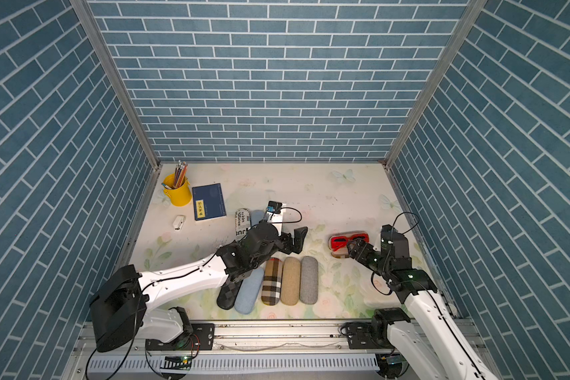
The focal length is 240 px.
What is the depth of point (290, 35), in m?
0.818
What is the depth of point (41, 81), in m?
0.617
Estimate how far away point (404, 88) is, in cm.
97.3
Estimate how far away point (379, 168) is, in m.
1.240
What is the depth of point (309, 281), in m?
0.828
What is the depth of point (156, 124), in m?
1.089
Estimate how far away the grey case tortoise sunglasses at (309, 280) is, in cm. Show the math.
Edges: (309, 256), (309, 303)
Actual span ≈ 15.7 cm
Span in the image = 303 - 256 = 47 px
Distance from the camera = focal length * actual span / span in the image = 240 * 15.7 / 47 = 80.2 cm
